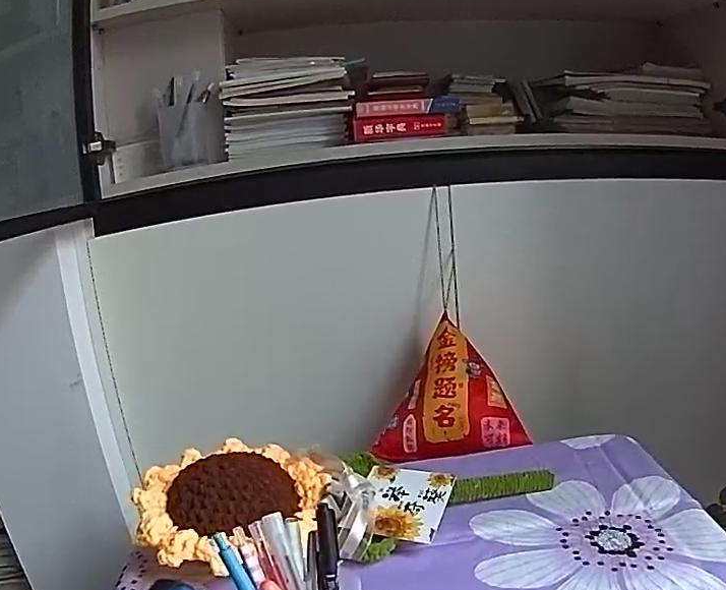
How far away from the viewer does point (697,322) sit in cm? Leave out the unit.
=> 91.0
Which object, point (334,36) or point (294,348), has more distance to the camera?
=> point (334,36)
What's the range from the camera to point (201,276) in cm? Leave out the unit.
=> 86.0
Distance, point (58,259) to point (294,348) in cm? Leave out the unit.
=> 36.2
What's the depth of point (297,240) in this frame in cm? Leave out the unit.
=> 85.7
